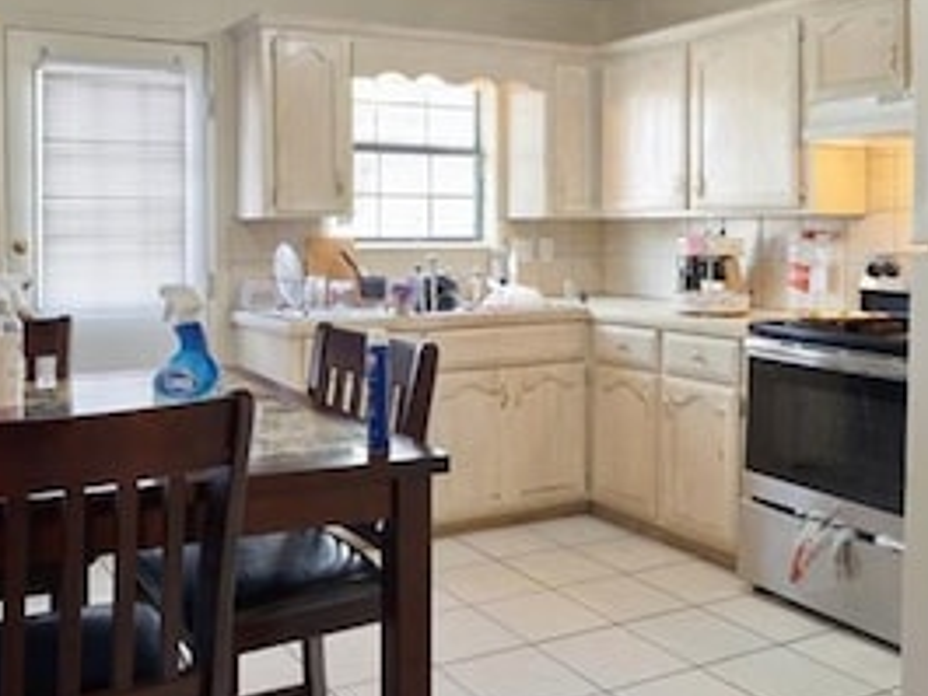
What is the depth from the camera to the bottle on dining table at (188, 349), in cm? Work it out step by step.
Edge pixels: (191, 286), (182, 401)
True span parallel to the image plane ≈ 23.0 cm
Span in the image = √((191 - 182)² + (401 - 286)²) = 115 px
Focal length ≈ 990 px
Depth = focal length · true span / span in the image = 990 · 23.0 / 115 = 198.0 cm
